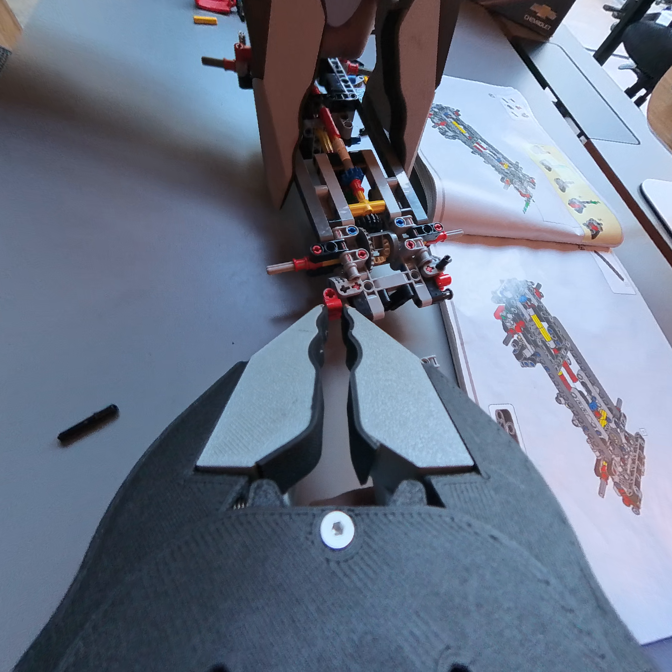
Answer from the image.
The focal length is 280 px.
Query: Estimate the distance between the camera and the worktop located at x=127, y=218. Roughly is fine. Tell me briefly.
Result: It's about 0.19 m away.
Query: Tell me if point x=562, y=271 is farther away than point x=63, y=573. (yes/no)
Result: Yes.
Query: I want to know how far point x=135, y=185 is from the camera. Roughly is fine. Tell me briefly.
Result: It's about 0.20 m away.
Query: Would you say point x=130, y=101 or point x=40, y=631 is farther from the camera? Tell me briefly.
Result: Farther: point x=130, y=101
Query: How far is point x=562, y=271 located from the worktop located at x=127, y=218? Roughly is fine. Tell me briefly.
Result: Best guess: 0.34 m.
